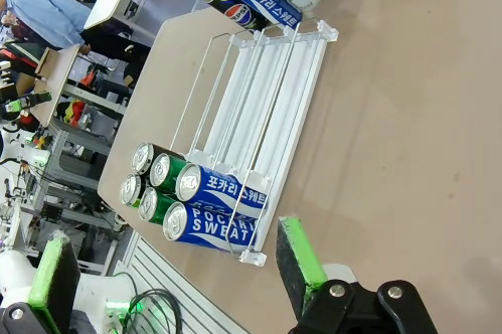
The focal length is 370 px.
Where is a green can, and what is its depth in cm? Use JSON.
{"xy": [166, 168], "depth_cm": 53.0}
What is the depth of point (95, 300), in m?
0.927
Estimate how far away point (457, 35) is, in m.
0.371
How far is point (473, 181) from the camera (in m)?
0.312
